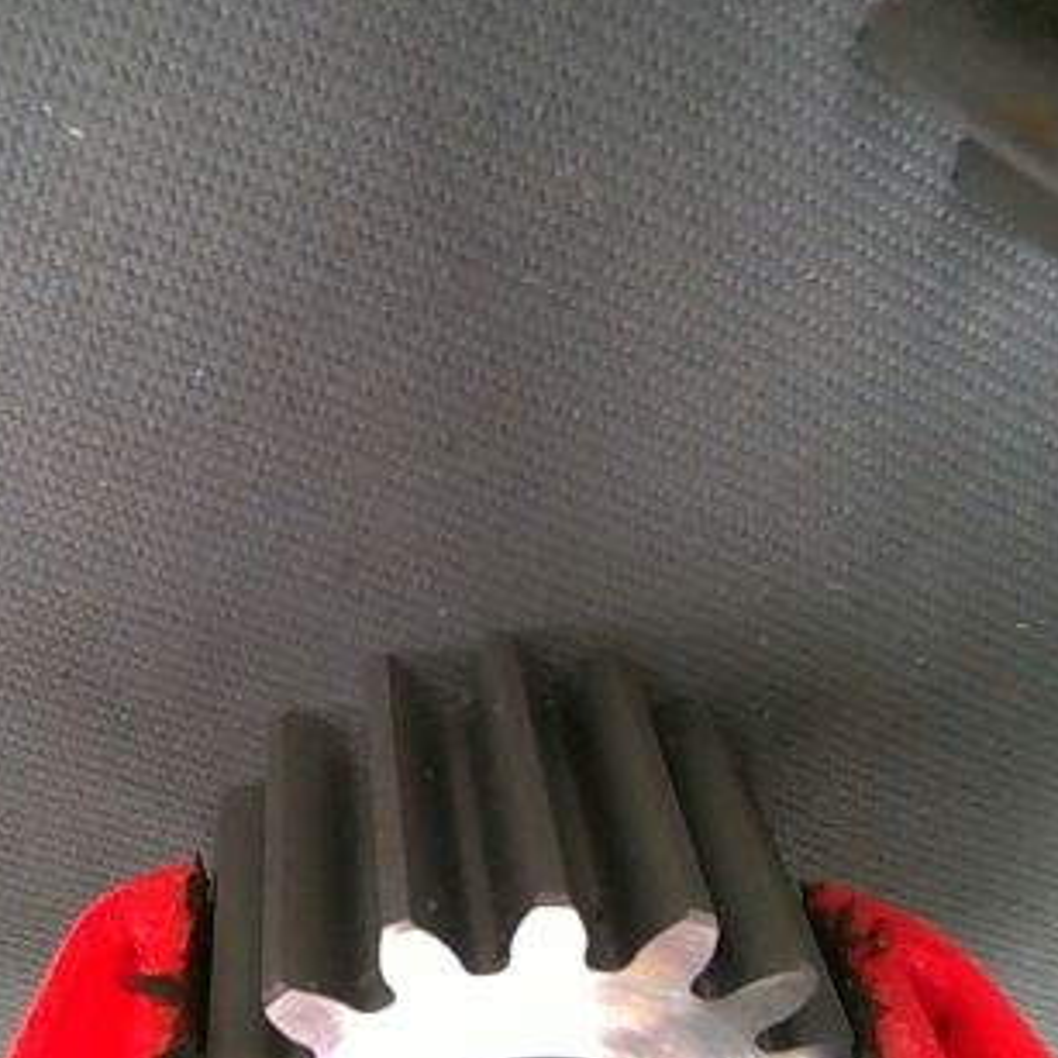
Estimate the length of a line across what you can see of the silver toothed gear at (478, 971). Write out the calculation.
Actual span ≈ 3.7 cm
Endpoints: (212, 965), (826, 980)
Apparent span = √((826 − 212)² + (980 − 965)²) = 614 px
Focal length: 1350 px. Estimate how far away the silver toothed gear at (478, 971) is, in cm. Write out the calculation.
Depth = focal length × actual span ÷ apparent span = 1350 × 3.7 ÷ 614 = 8.1 cm
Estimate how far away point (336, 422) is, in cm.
8.5
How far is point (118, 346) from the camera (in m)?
0.08
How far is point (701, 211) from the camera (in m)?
0.08
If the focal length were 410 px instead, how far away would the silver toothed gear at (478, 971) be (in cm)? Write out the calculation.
Depth = focal length × actual span ÷ apparent span = 410 × 3.7 ÷ 614 = 2.5 cm
